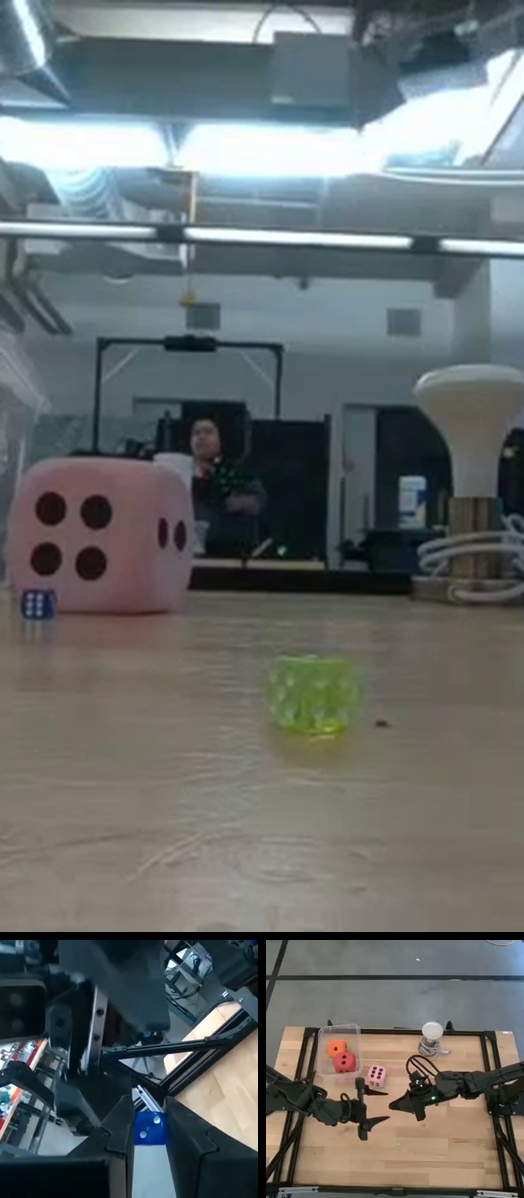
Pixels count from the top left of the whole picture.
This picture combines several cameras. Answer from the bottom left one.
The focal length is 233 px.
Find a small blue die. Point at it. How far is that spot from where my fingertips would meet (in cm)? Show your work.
Where the fingertips would meet: at (150, 1107), depth ≈ 10.9 cm
Small blue die: at (150, 1128), depth ≈ 9.3 cm
Forward = object depth - fingertip depth = 9.3 - 10.9 = -1.6 cm
Right of the fingertips ≈ -0.2 cm
Down from the fingertips ≈ 0.6 cm
Total distance = √(forward² + right² + down²) = √((-1.6)² + (-0.2)² + 0.6²) = 1.7 cm
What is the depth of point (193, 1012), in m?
2.022
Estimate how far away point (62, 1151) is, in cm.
374.9
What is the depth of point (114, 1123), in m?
0.077
